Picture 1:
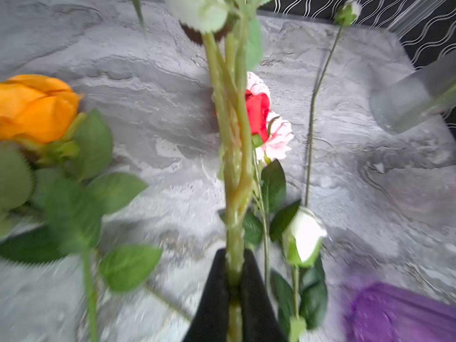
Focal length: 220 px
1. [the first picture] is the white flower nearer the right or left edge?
right
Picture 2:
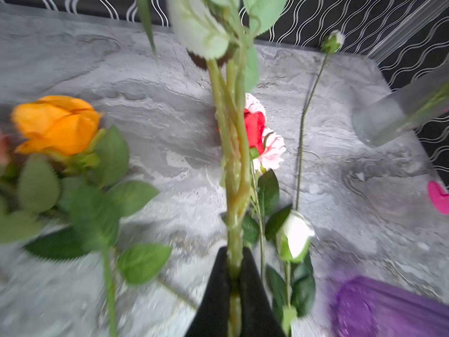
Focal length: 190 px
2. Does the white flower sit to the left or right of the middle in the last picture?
right
